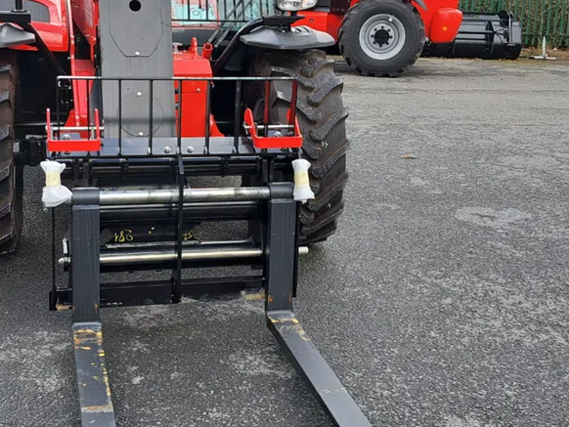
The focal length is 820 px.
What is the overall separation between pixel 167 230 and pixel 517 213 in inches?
131

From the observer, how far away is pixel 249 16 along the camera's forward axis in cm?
530

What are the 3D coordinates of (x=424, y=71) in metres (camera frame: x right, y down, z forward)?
(2.44, -2.50, 14.59)

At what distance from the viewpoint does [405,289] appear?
4618mm

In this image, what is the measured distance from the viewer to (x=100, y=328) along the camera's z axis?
3435 mm

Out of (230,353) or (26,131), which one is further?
(26,131)

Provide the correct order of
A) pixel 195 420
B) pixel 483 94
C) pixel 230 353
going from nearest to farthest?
pixel 195 420 < pixel 230 353 < pixel 483 94

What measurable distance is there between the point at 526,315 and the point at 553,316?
142 mm

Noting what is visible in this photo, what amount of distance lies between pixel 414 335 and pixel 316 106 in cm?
135

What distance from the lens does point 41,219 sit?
532 centimetres

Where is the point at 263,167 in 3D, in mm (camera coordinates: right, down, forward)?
(-103, -220, 3907)

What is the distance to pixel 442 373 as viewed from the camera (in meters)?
3.67

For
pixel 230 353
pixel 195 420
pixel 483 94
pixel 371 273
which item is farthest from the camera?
pixel 483 94

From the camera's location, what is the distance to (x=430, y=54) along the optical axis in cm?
1686

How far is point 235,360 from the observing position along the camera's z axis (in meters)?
3.65

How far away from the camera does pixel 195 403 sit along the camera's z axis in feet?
10.7

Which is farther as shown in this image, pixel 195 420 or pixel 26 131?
pixel 26 131

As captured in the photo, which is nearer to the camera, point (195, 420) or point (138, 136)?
point (195, 420)

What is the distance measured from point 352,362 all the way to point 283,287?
0.45m

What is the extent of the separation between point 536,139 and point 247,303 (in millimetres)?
5749

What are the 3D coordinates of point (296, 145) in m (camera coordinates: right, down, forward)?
(0.05, -0.32, 3.81)

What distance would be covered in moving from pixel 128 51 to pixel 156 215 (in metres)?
0.93

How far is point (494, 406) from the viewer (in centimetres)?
343
